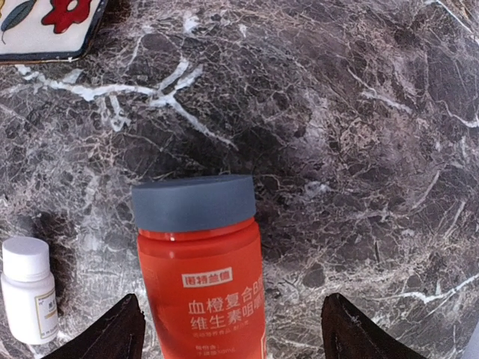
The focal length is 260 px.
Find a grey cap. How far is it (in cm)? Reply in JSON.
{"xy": [198, 203], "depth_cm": 8.4}
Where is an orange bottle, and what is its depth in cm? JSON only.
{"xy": [200, 242], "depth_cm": 8.5}
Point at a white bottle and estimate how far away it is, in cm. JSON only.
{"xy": [27, 277], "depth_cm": 9.7}
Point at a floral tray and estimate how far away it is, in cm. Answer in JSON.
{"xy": [42, 30], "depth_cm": 10.3}
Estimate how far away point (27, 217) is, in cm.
12.0
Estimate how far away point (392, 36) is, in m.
0.144
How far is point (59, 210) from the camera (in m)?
0.124
